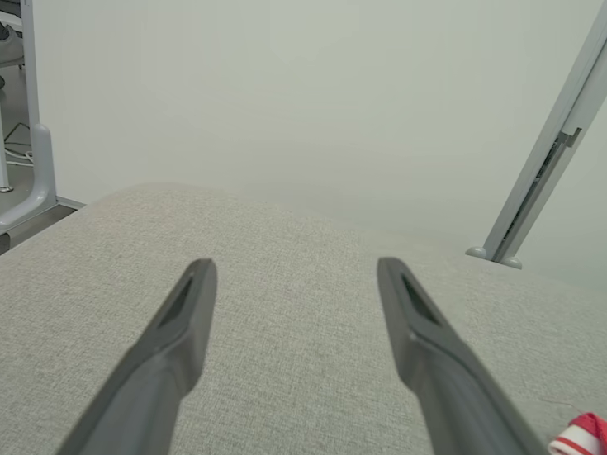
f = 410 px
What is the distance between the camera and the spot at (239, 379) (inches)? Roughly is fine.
10 in.
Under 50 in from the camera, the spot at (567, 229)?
Yep.
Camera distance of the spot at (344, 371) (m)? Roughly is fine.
0.27 m.
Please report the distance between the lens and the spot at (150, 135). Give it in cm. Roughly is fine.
85 cm.
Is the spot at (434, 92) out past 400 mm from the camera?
Yep.
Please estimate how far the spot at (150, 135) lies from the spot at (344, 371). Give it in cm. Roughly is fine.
74 cm.
